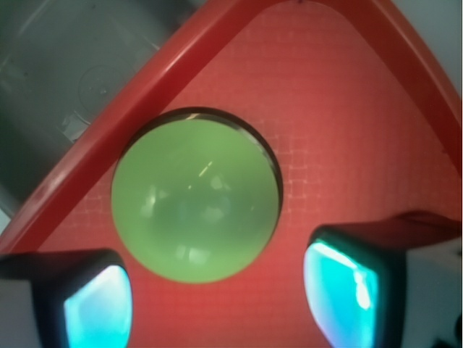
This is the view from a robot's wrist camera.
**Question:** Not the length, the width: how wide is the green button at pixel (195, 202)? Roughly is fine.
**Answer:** Around 7 cm across.

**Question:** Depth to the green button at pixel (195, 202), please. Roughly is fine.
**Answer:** That's 10 cm.

